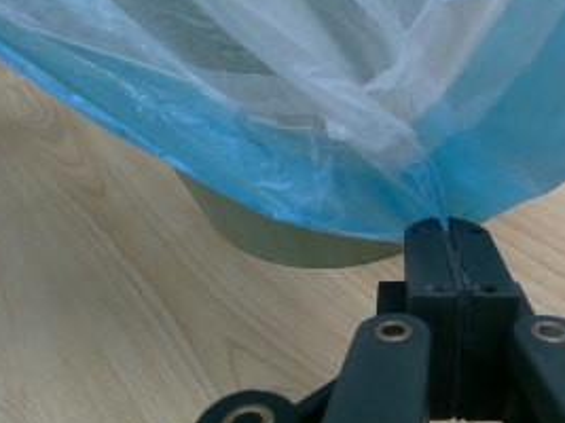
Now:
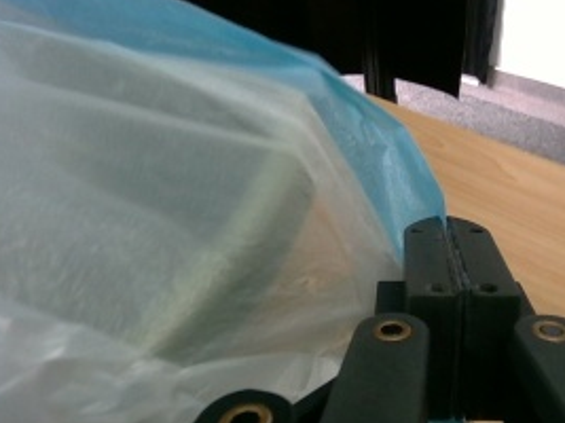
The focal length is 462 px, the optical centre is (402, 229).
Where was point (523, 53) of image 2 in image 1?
out of view
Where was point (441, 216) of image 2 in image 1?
on the gripper
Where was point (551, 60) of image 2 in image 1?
out of view
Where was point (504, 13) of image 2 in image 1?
out of view
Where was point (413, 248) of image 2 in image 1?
on the gripper
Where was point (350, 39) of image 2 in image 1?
out of view
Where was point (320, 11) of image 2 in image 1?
out of view
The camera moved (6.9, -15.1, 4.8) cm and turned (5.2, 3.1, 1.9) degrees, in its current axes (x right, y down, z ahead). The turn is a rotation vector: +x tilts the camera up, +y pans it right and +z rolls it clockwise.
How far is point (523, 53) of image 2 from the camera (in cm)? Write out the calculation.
Match in image 1: out of view, so can't triangulate
Estimated depth ≈ 171.9 cm
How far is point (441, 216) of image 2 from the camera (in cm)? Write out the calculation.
Match in image 1: it moves with the camera, so can't triangulate
Estimated depth ≈ 12.6 cm
